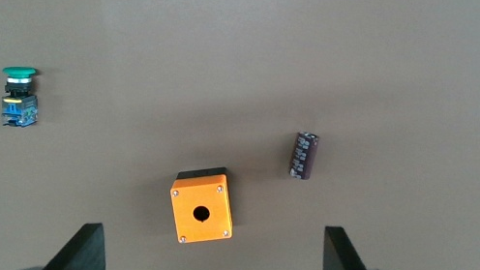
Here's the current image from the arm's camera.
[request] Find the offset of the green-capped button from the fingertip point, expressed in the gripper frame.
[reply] Left: 28.4 cm, up: 2.5 cm, forward: 34.1 cm
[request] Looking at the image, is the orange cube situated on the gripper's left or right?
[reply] Left
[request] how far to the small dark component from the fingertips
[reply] About 36.9 cm
